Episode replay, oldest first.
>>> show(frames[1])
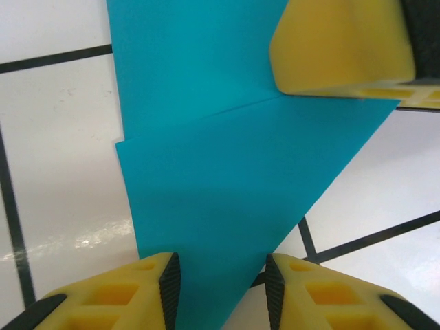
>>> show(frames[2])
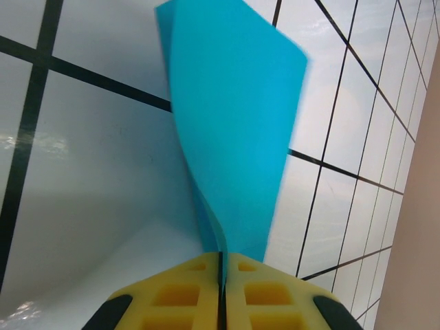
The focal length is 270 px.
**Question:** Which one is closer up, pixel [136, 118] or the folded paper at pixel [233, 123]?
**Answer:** Pixel [136, 118].

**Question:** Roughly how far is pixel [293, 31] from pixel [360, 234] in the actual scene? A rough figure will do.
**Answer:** 28 centimetres.

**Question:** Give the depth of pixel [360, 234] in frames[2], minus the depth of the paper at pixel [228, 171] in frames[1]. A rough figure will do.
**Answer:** 24 centimetres.

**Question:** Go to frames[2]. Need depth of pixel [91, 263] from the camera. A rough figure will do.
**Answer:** 10 centimetres.

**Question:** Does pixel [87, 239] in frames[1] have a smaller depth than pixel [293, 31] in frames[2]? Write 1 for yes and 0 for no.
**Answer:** 1

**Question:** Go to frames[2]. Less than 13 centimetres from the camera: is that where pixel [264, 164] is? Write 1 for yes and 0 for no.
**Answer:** 0

